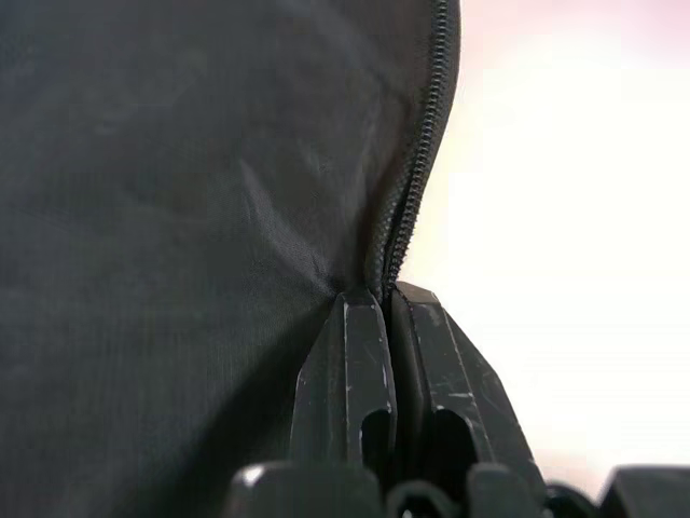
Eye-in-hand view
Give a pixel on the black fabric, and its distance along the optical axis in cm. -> (163, 216), 11.6 centimetres
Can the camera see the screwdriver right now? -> No.
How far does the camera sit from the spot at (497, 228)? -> 11.3 centimetres.
